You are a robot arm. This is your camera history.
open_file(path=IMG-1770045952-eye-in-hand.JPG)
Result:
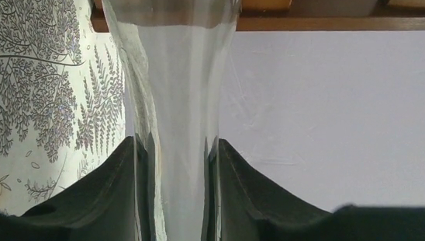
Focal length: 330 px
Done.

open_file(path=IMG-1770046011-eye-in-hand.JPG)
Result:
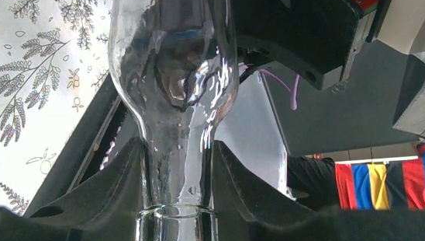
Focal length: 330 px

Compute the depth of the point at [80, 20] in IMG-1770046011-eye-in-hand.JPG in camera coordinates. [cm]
24.1

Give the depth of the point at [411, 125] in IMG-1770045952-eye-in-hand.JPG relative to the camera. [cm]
48.2

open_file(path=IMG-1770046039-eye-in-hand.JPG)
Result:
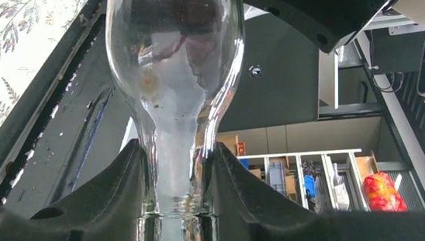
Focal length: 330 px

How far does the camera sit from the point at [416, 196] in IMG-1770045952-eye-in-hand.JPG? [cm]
49.9

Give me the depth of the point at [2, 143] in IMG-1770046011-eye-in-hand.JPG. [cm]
17.1

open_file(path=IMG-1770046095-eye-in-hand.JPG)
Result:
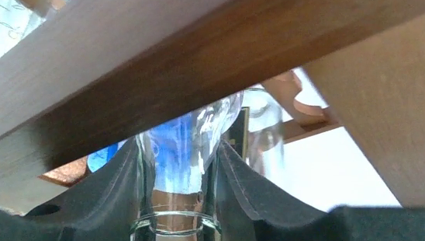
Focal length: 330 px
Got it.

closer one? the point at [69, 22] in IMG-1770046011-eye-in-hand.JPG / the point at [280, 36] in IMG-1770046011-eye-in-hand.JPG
point at [280, 36] in IMG-1770046011-eye-in-hand.JPG

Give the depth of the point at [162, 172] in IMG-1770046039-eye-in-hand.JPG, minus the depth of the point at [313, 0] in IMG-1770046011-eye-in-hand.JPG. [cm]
-4.5

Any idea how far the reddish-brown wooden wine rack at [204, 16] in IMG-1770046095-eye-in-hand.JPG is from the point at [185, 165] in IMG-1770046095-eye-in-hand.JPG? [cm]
7.8

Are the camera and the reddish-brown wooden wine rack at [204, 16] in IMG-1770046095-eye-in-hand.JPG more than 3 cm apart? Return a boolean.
true

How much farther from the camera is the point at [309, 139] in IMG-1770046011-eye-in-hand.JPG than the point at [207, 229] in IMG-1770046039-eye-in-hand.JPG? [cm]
71.7

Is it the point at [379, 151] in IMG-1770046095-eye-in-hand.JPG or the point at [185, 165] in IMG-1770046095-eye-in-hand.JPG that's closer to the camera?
point at [379, 151] in IMG-1770046095-eye-in-hand.JPG

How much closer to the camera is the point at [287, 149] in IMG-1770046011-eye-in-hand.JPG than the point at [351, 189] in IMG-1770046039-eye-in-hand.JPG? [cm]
342.9

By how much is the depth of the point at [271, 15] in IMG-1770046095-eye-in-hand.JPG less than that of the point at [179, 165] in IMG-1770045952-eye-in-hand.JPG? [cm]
7.9

